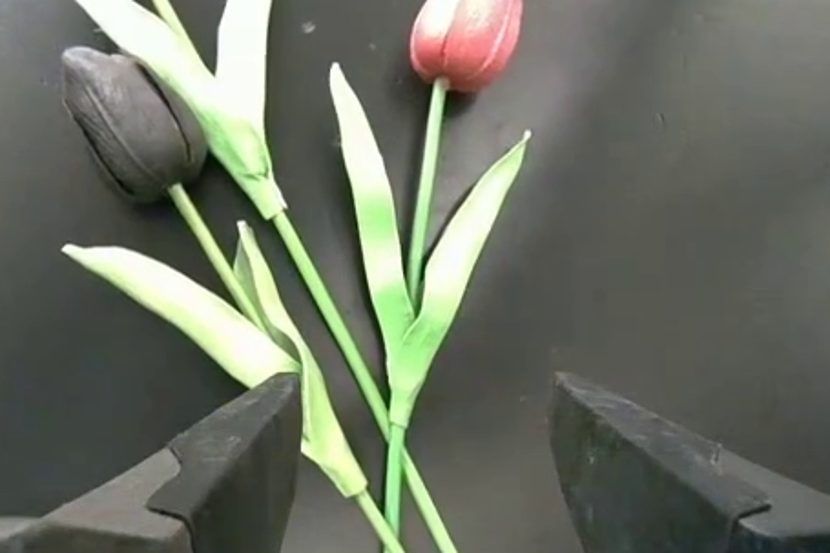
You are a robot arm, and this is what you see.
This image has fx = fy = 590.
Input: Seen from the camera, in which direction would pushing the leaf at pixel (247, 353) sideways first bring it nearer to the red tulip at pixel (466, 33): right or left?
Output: right
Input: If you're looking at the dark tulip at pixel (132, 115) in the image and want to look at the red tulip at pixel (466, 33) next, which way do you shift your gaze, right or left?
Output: right
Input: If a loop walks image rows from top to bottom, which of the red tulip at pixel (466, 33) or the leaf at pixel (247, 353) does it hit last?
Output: the leaf
